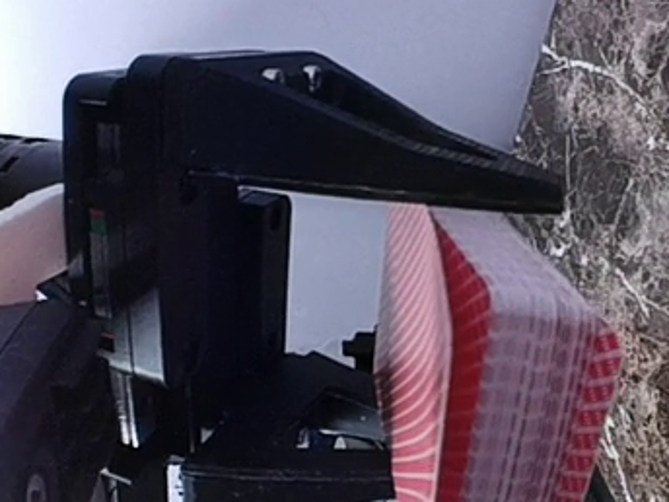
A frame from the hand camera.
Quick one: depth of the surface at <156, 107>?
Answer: 12.2 centimetres
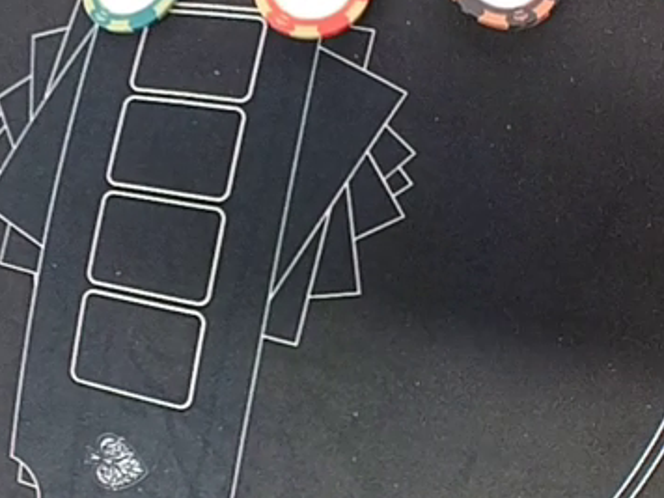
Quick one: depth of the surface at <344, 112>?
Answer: 21.2 centimetres
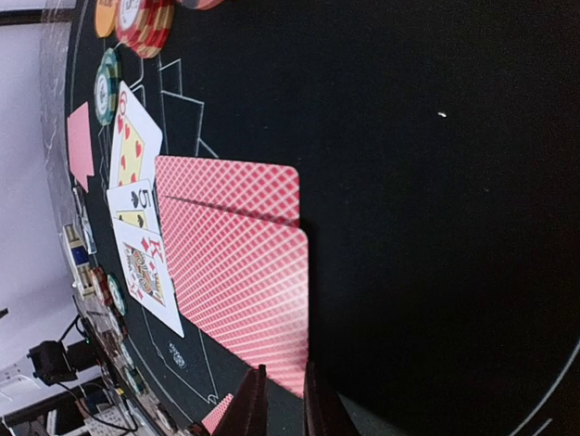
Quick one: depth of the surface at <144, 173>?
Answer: 15.2 centimetres
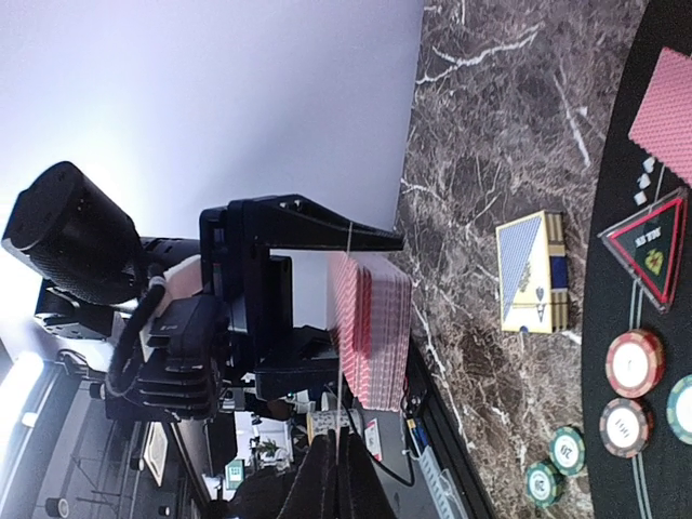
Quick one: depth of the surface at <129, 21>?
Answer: 43.8 centimetres
